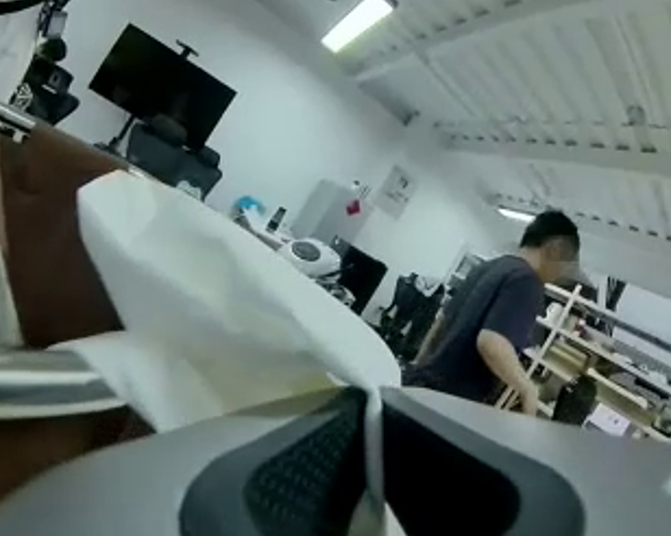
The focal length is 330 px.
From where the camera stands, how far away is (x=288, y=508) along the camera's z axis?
72mm

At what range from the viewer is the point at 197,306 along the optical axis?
0.131 metres

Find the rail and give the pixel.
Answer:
[33,384]

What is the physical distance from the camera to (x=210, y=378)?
0.135m

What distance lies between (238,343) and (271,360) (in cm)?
1.5

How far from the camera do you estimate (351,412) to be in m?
0.094

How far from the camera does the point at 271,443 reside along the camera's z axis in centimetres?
7.2

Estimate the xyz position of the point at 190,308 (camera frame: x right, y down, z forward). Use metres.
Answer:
(-0.060, 0.017, 0.132)

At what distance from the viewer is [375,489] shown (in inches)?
3.99

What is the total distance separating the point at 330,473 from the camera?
0.283 ft

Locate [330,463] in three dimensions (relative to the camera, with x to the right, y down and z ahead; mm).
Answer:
(-2, 54, 86)

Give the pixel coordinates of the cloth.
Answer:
(210, 303)

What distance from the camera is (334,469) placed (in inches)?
3.47
